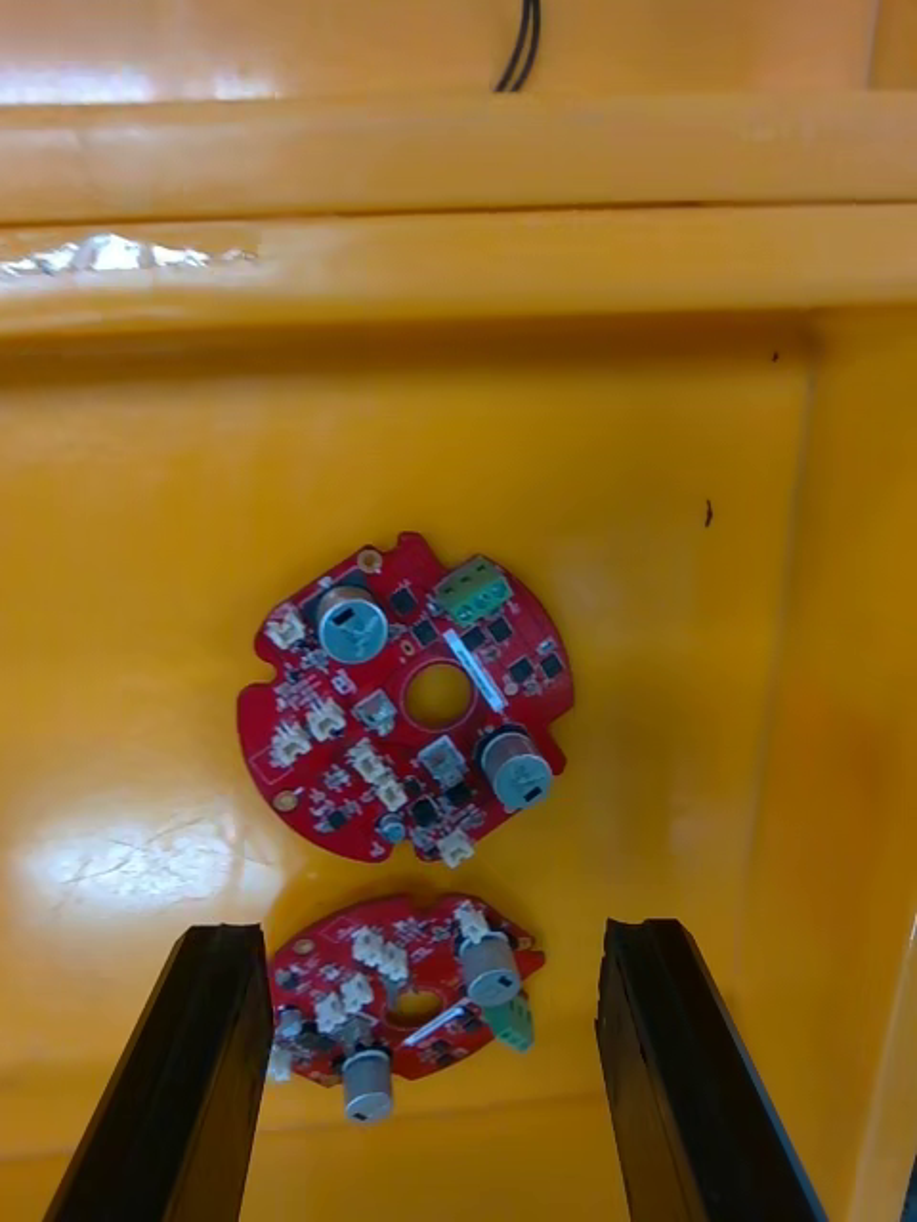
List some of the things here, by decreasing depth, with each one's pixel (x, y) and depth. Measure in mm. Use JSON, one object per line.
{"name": "red circuit board", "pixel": [316, 961], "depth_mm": 224}
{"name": "red circuit board", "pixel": [516, 661], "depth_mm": 207}
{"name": "yellow plastic bin", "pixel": [285, 287], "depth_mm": 117}

